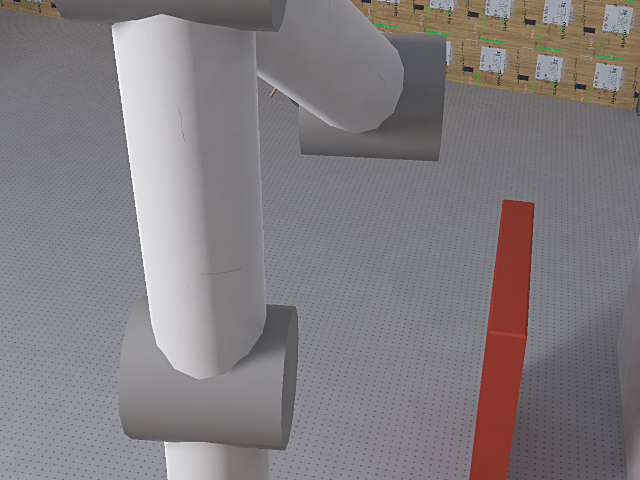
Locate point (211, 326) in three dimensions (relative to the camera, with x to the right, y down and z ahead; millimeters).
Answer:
(-54, 43, 480)

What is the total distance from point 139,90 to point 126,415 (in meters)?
0.188

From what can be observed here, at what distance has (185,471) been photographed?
541mm

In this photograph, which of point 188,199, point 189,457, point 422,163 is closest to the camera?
point 188,199

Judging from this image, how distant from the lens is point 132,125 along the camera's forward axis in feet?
1.393

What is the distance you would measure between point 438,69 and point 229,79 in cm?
19.8

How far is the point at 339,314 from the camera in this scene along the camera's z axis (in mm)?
2337

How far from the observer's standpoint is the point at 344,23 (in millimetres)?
483

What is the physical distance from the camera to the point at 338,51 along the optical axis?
0.486 metres

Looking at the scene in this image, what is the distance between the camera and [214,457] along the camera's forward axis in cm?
53.1

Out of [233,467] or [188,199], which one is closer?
[188,199]

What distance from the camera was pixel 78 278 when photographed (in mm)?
2463

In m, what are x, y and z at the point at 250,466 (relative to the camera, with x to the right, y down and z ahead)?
(-0.039, 0.128, 0.545)

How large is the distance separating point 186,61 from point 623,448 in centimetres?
175.3

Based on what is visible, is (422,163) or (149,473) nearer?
(149,473)

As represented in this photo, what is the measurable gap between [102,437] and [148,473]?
148 millimetres

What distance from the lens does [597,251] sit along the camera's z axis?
2613mm

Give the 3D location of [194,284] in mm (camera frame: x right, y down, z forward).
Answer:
(-60, 21, 463)

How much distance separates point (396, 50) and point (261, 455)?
251 mm

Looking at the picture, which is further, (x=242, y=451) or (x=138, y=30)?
(x=242, y=451)

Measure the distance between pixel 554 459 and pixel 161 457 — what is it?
0.779 meters

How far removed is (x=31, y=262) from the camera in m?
2.528

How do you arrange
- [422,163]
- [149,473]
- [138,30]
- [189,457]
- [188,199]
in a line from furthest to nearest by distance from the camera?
[422,163] > [149,473] > [189,457] > [188,199] > [138,30]
